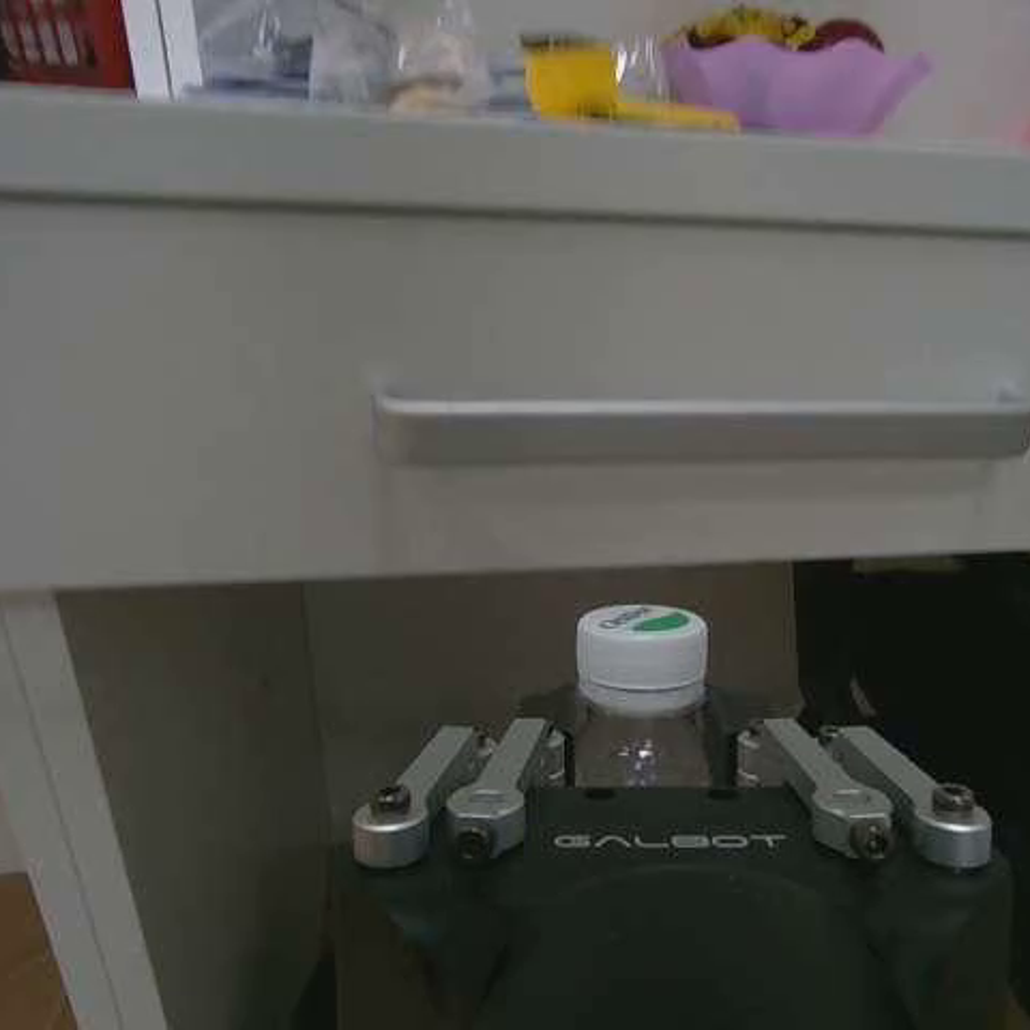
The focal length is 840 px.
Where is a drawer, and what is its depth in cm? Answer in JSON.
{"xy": [153, 374], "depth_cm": 24.8}
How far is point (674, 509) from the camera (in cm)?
30.4
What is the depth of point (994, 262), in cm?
29.0
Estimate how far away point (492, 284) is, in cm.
26.2
